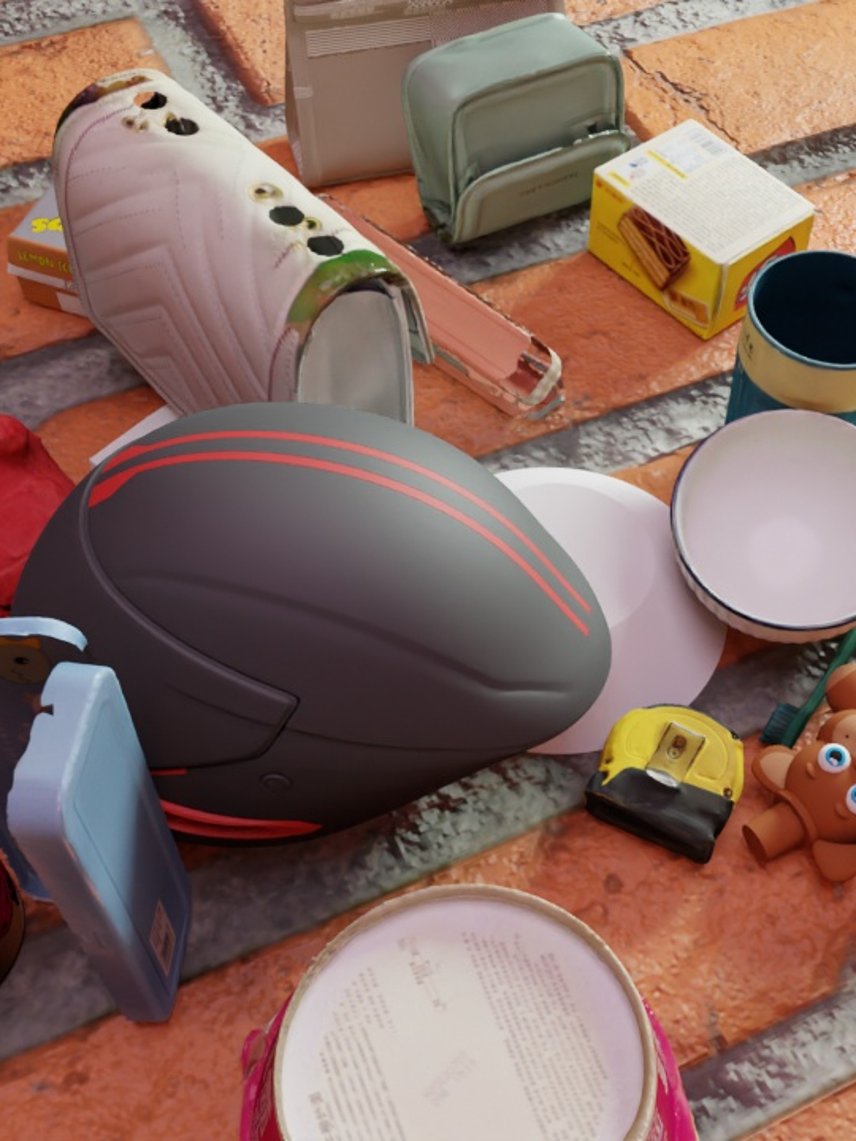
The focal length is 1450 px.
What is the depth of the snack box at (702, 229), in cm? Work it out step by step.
Opposite edges: (593, 171), (747, 290)
Real span ~ 11.4 cm
Apparent span = sqrt((747 - 593)**2 + (290 - 171)**2) = 195 px
Depth = focal length * real span / apparent span = 1450 * 11.4 / 195 = 84.8 cm
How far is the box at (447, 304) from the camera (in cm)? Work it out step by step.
Opposite edges: (319, 198), (562, 369)
Real span ~ 16.8 cm
Apparent span = sqrt((562 - 319)**2 + (369 - 198)**2) = 297 px
Depth = focal length * real span / apparent span = 1450 * 16.8 / 297 = 82.0 cm
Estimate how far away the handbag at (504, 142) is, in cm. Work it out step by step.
Opposite edges: (410, 152), (623, 84)
Real span ~ 13.2 cm
Apparent span = sqrt((623 - 410)**2 + (152 - 84)**2) = 224 px
Depth = focal length * real span / apparent span = 1450 * 13.2 / 224 = 85.4 cm
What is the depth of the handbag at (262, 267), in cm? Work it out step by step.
Opposite edges: (57, 125), (411, 424)
Real span ~ 22.9 cm
Apparent span = sqrt((411 - 57)**2 + (424 - 125)**2) = 463 px
Depth = focal length * real span / apparent span = 1450 * 22.9 / 463 = 71.7 cm
